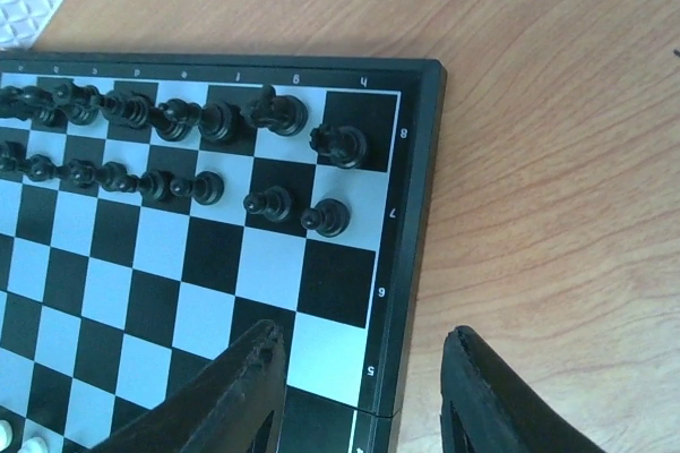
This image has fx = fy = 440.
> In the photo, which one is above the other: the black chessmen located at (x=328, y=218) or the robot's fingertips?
the black chessmen located at (x=328, y=218)
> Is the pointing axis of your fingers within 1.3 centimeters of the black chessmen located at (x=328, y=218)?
no
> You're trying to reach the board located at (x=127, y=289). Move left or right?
left
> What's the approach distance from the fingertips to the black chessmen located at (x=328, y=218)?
approximately 8.1 centimeters
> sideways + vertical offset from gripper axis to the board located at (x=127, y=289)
left by 12.2 centimeters; down by 7.4 centimeters
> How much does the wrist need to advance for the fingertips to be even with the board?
approximately 10.3 centimeters
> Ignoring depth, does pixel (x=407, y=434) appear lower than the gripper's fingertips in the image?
yes
